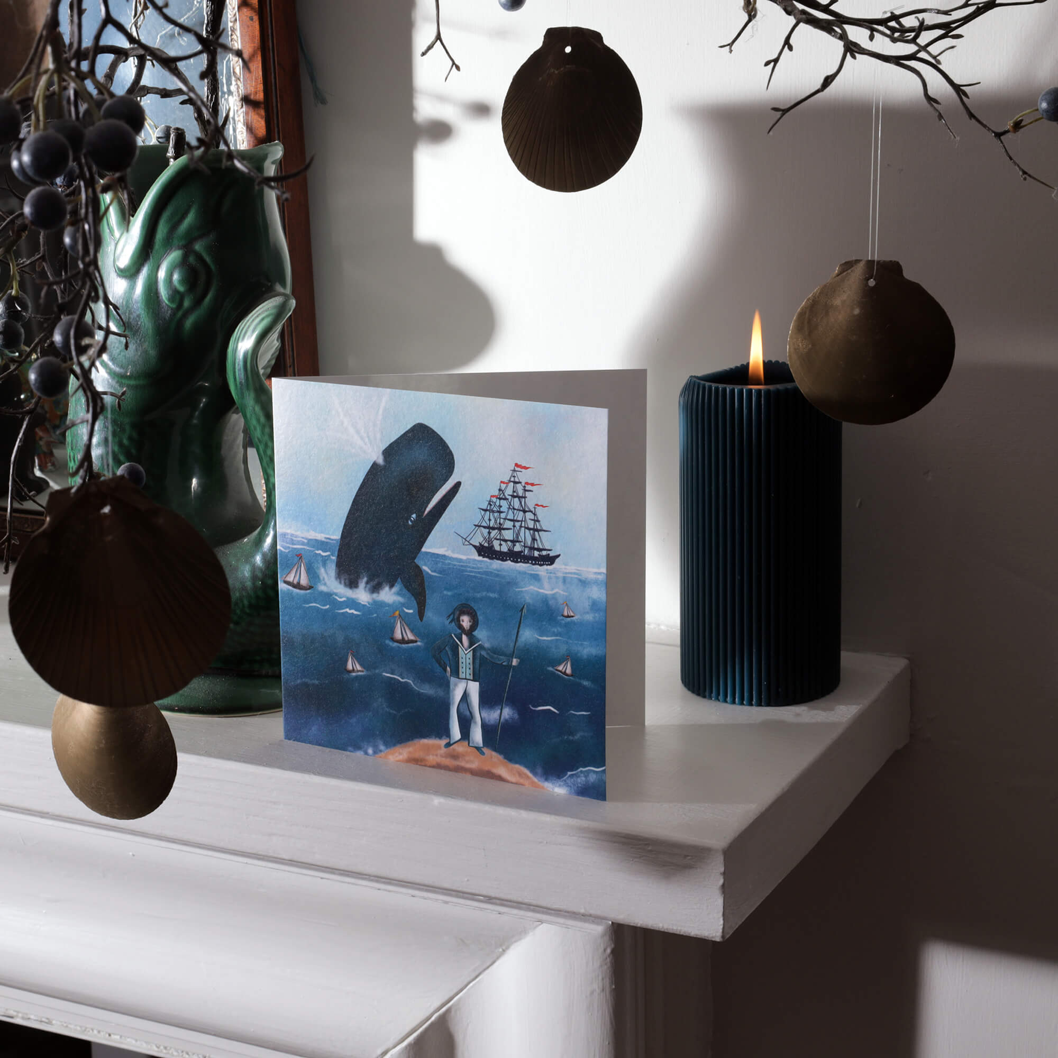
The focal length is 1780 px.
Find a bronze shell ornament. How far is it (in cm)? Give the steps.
Pixel: (571, 111)
Edge pixels: (561, 189), (584, 28)
Size in the image = sqrt((584 - 561)^2 + (189 - 28)^2) = 163 px
Real size: about 6.9 cm
Distance from the camera = focal length * real size / size in the image = 1780 * 6.9 / 163 = 75.3 cm
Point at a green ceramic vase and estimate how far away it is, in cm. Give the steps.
Pixel: (199, 385)
Edge pixels: (182, 161), (233, 711)
Size in the image = sqrt((233 - 182)^2 + (711 - 161)^2) = 552 px
Real size: about 23.9 cm
Distance from the camera = focal length * real size / size in the image = 1780 * 23.9 / 552 = 77.1 cm
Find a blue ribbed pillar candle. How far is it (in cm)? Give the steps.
Pixel: (758, 540)
Edge pixels: (746, 366), (765, 702)
Size in the image = sqrt((765 - 746)^2 + (702 - 366)^2) = 337 px
Real size: about 14.6 cm
Distance from the camera = focal length * real size / size in the image = 1780 * 14.6 / 337 = 77.1 cm
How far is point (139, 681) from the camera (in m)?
0.50
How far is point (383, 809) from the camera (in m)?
0.71
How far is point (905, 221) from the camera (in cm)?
80.3
